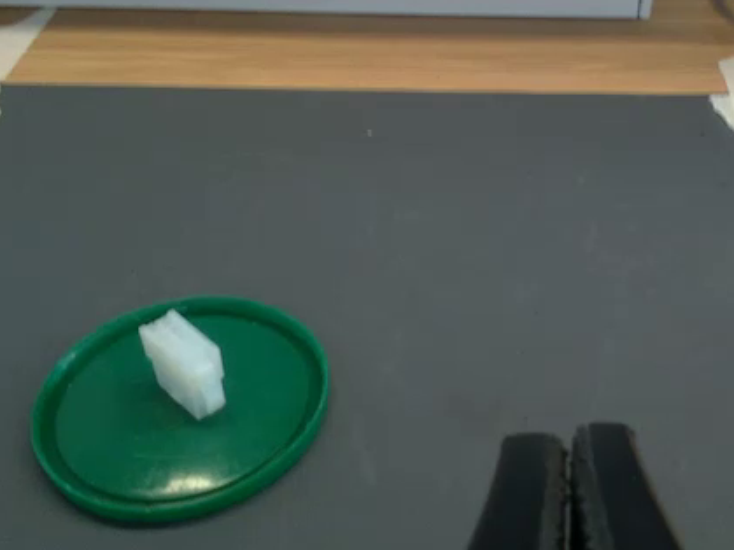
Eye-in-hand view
Q1. Which has the shorter real-world length, the green lid at [118, 444] or the white terminal at [184, 356]?
A1. the white terminal

Q2. To drag the green lid at [118, 444] across to the white terminal at [184, 356], does it go up or down in the image?
A2. up

